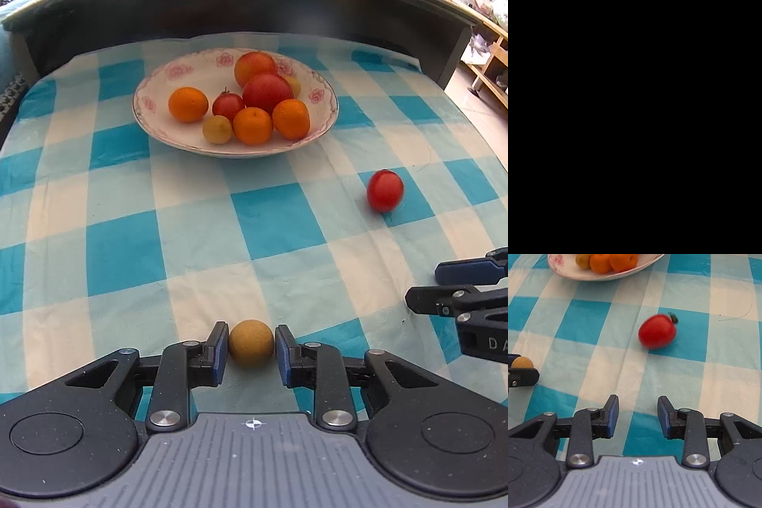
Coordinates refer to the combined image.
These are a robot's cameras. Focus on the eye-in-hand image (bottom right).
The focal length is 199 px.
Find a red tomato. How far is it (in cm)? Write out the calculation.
Location: (656, 330)
Edges: (638, 333), (676, 329)
Size in pixels = √((676 − 638)² + (333 − 329)²) = 38 px
Physical size ≈ 3.6 cm
Depth = focal length × physical size ÷ size in pixels = 199 × 3.6 ÷ 38 = 18.9 cm
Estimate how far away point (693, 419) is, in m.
0.09
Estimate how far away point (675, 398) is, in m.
0.17
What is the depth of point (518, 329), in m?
0.23
